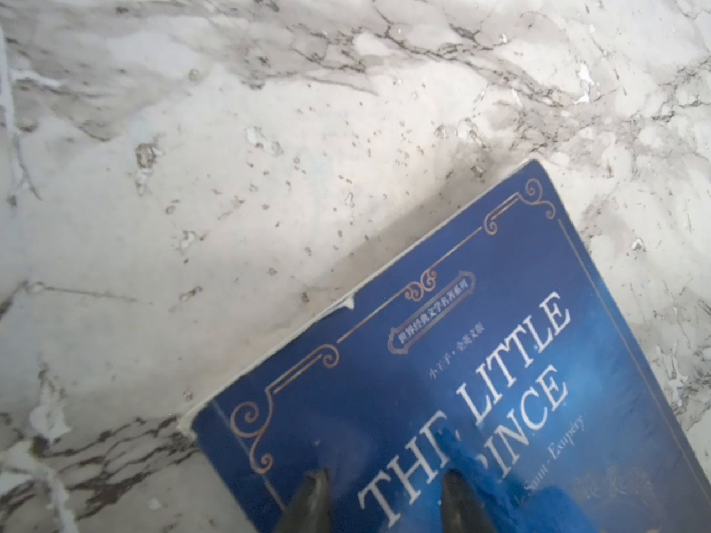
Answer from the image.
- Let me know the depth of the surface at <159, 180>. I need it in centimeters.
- 11.0 cm
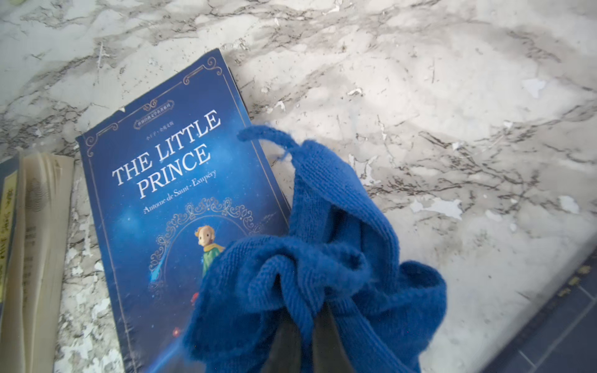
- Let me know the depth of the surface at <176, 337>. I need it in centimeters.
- 13.6 cm
